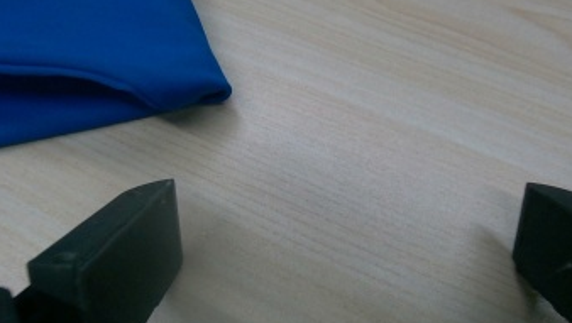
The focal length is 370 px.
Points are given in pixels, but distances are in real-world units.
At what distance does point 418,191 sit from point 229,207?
2.24 inches

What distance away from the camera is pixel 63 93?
129 millimetres

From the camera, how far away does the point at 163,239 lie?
76mm

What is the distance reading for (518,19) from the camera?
137mm

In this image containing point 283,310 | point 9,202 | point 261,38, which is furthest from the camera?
point 261,38

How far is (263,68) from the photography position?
0.440 feet

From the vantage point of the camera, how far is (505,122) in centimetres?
11.6

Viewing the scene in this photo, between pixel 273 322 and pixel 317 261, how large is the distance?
0.02 meters

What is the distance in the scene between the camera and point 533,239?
76mm

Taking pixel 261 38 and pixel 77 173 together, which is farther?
pixel 261 38

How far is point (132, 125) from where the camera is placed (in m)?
0.13

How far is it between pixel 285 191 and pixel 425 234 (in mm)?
43

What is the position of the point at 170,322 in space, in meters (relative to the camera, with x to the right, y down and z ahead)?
(-0.030, 0.042, 0.097)

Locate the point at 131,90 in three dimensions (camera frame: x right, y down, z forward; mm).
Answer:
(-47, -22, 118)

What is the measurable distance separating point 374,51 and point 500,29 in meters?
0.05

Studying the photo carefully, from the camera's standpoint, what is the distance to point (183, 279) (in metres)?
0.10

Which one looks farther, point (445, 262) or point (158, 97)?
point (158, 97)

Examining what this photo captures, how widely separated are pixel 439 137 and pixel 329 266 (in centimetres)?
5.5

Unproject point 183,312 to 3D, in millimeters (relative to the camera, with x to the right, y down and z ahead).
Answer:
(-27, 40, 98)

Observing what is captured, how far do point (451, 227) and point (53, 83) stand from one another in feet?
0.45

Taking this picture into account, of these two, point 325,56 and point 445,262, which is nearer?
point 445,262

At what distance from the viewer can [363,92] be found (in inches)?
4.97

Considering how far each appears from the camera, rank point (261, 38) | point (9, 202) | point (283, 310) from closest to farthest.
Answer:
point (283, 310), point (9, 202), point (261, 38)
